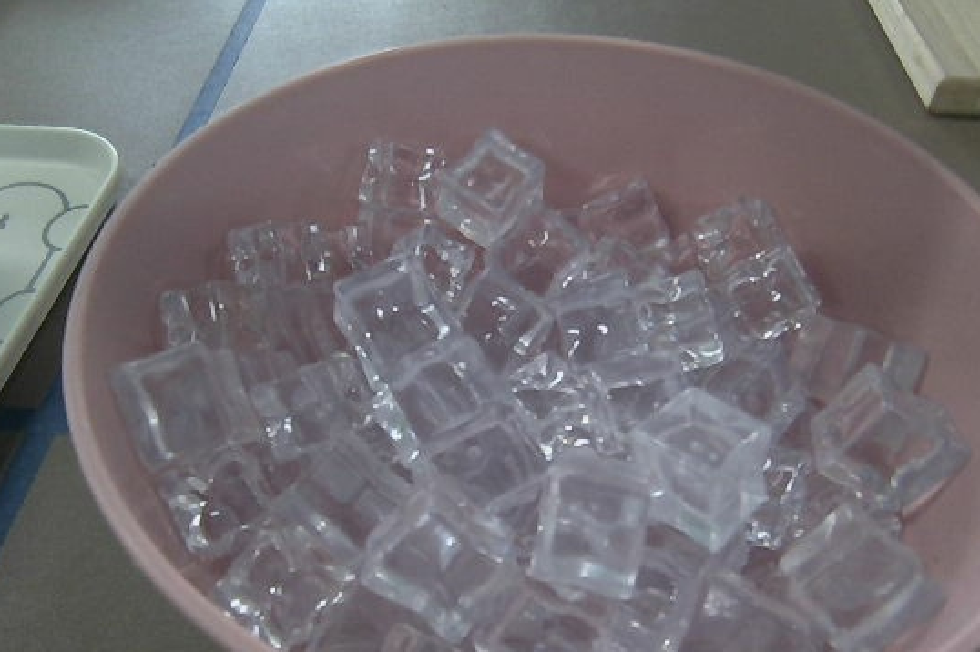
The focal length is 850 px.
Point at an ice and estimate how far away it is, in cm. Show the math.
Pixel: (862, 583)
Endpoints: (816, 530), (899, 634)
Span in pixels = √((899 − 816)² + (634 − 530)²) = 133 px
Actual span ≈ 2.7 cm
Depth = focal length × actual span / span in pixels = 850 × 2.7 / 133 = 17.3 cm
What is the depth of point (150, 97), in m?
0.400
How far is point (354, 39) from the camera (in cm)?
43.9
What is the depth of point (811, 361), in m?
0.215
